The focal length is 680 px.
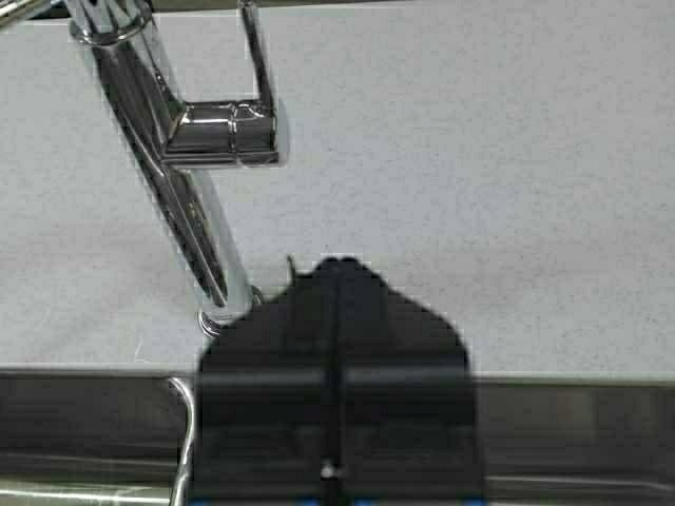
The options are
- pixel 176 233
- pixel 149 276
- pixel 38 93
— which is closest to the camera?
pixel 176 233

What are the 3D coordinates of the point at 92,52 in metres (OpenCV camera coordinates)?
(-0.125, -0.085, 0.308)

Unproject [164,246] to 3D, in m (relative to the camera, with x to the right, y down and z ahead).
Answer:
(-0.161, 0.007, 0.538)

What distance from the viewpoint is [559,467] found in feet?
1.661

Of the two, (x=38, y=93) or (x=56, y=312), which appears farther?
(x=38, y=93)

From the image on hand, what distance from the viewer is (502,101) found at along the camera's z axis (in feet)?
1.947

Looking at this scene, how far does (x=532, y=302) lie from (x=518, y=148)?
0.495 feet

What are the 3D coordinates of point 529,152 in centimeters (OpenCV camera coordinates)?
(13.3, -6.9, 55.0)

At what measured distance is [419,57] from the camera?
648mm

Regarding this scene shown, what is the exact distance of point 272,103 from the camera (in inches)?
13.60

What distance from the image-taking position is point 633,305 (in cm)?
44.9

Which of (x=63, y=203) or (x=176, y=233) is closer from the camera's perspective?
(x=176, y=233)

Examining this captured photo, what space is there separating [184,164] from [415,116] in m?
0.284

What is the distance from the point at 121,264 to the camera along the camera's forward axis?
53.1 centimetres

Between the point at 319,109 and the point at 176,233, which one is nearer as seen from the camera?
the point at 176,233

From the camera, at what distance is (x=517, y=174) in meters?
0.536

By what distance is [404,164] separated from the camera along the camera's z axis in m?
0.558

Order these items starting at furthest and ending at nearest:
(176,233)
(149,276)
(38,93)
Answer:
(38,93)
(149,276)
(176,233)

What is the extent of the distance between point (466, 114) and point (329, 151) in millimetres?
123

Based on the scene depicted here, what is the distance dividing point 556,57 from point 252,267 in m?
0.340

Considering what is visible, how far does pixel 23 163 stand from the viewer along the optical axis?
0.624 m

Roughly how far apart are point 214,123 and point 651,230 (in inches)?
12.54

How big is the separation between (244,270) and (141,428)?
0.527 feet
